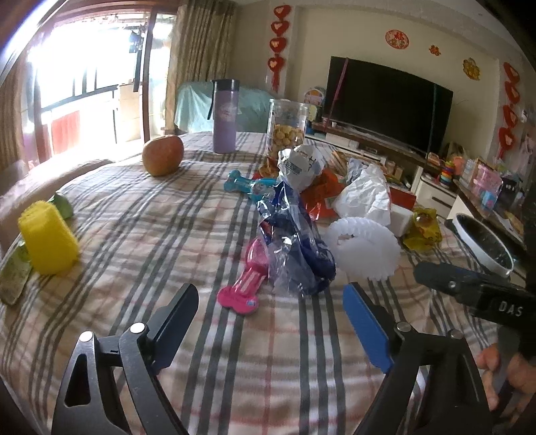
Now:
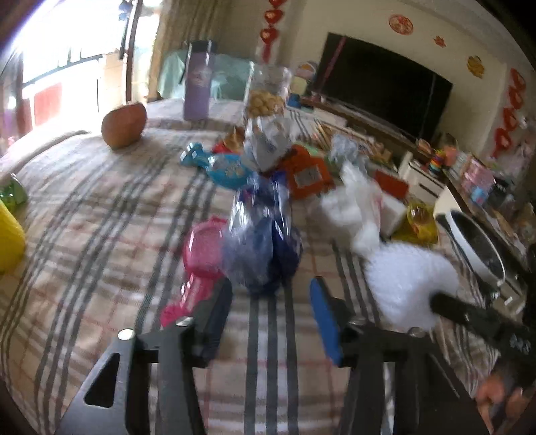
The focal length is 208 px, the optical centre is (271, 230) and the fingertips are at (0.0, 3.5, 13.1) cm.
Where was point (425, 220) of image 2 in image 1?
[429, 222]
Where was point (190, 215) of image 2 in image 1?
[242, 230]
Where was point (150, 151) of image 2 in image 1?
[192, 179]
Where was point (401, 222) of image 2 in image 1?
[408, 225]
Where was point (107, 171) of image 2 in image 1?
[157, 194]
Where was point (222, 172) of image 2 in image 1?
[262, 196]
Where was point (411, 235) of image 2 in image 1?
[418, 236]
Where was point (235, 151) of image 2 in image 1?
[270, 178]
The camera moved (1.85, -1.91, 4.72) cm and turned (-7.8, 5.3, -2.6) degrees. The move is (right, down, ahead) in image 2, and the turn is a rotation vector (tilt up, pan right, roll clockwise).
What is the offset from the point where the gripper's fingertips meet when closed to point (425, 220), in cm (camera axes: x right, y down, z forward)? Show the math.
Same point in image 1: (429, 222)
Lens distortion: too large to triangulate
Depth ≈ 19.7 cm
Right of the camera ≈ 18.4 cm
Down from the camera ≈ -1.2 cm
From the fingertips = (right, down, depth) - fingertips = (18.4, -1.2, 19.7) - (0.0, 3.5, 13.1) = (18.4, -4.7, 6.6) cm
Would closing now pinch that exact spot? no
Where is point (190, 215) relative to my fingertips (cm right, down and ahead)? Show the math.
Same point in image 1: (242, 230)
Lens distortion: too large to triangulate
Depth ≈ 16.5 cm
Right of the camera ≈ -6.8 cm
Down from the camera ≈ -1.2 cm
From the fingertips = (right, down, depth) - fingertips = (-6.8, -1.2, 16.5) - (0.0, 3.5, 13.1) = (-6.8, -4.7, 3.4) cm
Would closing now pinch that exact spot? no
